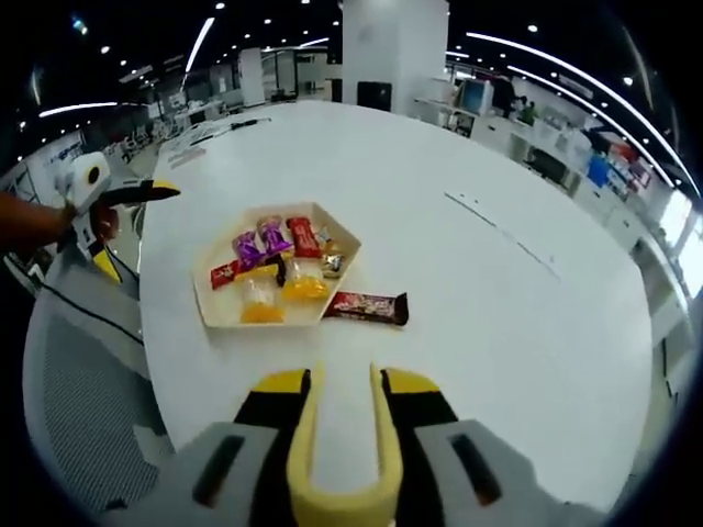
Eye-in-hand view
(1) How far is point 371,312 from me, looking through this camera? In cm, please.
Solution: 23.6 cm
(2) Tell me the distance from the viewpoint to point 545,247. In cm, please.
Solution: 33.2 cm
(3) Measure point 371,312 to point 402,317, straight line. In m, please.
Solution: 0.033 m
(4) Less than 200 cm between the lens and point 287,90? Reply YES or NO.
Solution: NO
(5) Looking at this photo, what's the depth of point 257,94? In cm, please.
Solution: 435.1 cm
